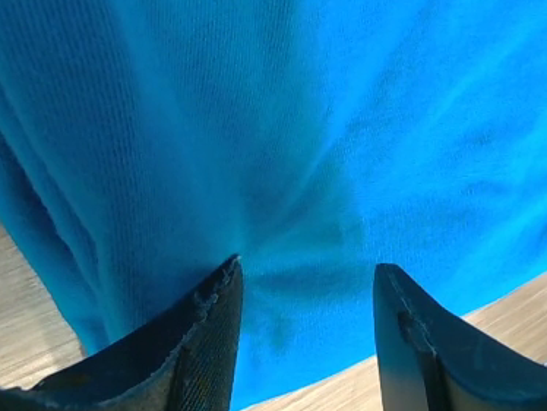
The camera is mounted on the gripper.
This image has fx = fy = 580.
- What's the straight-line gap from fingertip to the cloth at (316, 60)? In inches, please. Format: JSON
- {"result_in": 2.2}
